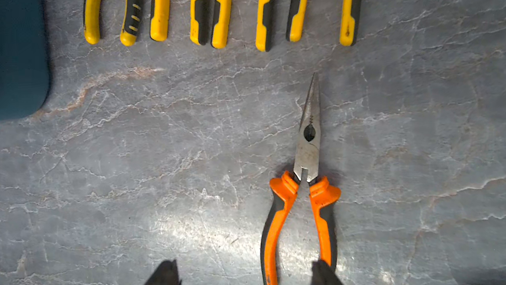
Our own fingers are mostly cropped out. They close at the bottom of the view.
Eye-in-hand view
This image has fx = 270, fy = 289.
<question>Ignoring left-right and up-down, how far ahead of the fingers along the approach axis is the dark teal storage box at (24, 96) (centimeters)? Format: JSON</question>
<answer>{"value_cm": 18.5}</answer>
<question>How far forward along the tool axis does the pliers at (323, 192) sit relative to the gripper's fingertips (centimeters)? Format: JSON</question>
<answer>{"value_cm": 9.5}</answer>
